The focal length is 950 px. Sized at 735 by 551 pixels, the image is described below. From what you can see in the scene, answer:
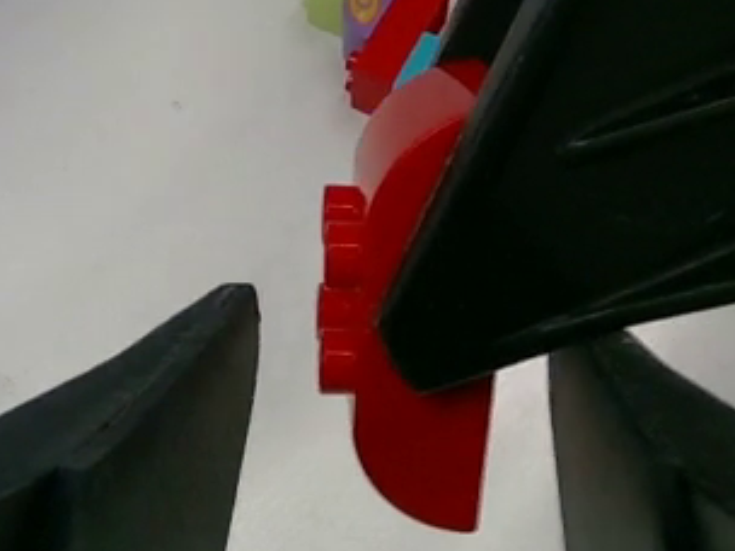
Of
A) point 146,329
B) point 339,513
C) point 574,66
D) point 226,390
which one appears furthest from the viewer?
point 146,329

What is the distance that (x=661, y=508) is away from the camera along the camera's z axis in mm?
70

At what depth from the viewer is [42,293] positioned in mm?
378

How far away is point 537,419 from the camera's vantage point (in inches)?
14.33

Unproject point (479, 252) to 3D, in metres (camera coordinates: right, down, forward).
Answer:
(0.013, -0.003, 0.110)

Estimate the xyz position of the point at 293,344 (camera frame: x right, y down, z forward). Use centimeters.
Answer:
(-2.8, 2.6, 37.3)

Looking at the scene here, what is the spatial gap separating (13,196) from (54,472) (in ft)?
1.110

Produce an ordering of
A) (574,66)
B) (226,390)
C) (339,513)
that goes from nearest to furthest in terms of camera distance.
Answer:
(574,66) → (226,390) → (339,513)

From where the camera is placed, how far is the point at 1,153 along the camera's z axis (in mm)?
400

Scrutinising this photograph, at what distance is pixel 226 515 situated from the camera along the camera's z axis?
0.425 ft

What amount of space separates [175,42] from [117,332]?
136 mm

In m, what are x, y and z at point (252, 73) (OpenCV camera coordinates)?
(-0.050, -0.090, 0.419)

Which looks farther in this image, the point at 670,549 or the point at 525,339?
the point at 525,339

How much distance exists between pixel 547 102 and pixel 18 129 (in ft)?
1.148

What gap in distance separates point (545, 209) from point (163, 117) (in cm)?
32.7

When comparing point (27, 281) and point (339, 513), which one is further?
point (27, 281)

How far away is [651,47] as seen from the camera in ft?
0.319

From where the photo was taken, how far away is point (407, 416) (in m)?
0.128

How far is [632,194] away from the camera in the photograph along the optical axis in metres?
0.105

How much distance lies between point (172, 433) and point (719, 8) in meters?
0.073

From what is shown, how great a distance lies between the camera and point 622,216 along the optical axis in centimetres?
10.7

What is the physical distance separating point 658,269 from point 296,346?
271 millimetres
